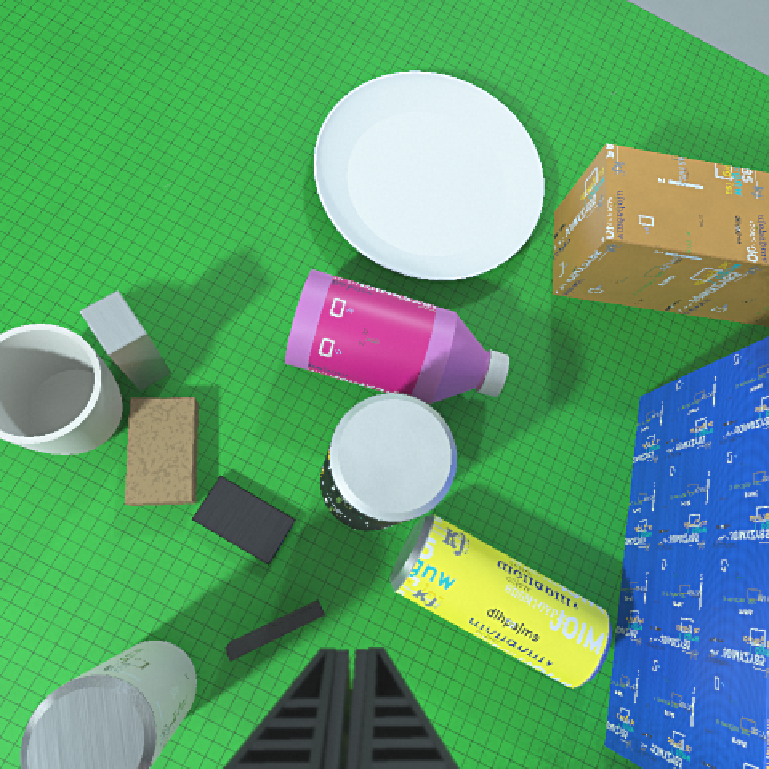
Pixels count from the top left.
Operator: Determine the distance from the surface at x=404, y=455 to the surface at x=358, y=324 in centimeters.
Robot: 10.9
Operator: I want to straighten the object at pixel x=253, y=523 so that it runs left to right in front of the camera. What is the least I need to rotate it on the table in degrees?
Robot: 30
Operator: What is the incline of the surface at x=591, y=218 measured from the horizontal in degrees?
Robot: 90
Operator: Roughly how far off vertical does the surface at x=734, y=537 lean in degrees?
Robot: 0
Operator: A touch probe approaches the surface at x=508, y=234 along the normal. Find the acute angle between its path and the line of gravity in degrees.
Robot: 28
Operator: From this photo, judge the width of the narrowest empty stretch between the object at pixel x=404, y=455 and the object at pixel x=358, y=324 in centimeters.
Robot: 2.4
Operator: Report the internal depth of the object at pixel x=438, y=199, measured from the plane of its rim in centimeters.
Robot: 1.5
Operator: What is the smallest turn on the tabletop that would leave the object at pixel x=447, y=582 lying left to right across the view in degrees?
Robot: 28
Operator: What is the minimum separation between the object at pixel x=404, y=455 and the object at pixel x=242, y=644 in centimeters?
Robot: 4.9
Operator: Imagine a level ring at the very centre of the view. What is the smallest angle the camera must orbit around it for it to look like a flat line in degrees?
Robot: 73
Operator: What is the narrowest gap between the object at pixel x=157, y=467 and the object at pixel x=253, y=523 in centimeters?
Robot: 0.4
